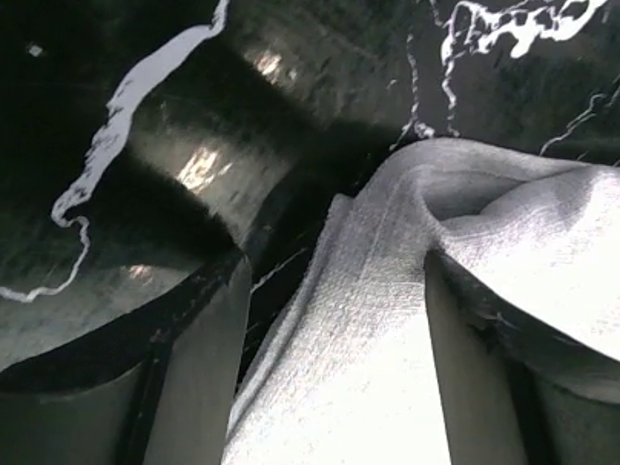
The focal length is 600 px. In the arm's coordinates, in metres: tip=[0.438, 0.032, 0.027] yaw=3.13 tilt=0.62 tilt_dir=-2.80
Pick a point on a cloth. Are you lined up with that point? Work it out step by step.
Cloth: pixel (335, 455)
Going straight down, the gripper lands at: (305, 228)
Error right in the picture ≈ 0.011 m
Error up in the picture ≈ -0.132 m
Picture right, in the arm's axes = (cos(yaw), sin(yaw)) = (cos(3.13), sin(3.13)) = (-1.000, 0.012)
Picture up, in the arm's axes = (-sin(yaw), cos(yaw)) = (-0.012, -1.000)
Move = error right * picture right + error up * picture up = 0.011 * (-1.000, 0.012) + (-0.132) * (-0.012, -1.000) = (-0.009, 0.132) m
Target = tip + move = (0.438, 0.032) + (-0.009, 0.132) = (0.429, 0.164) m
Length of the move = sqrt((-0.009)^2 + 0.132^2) = 0.132 m
Lined up (within 0.02 m)? 0.132 >= 0.02, so no
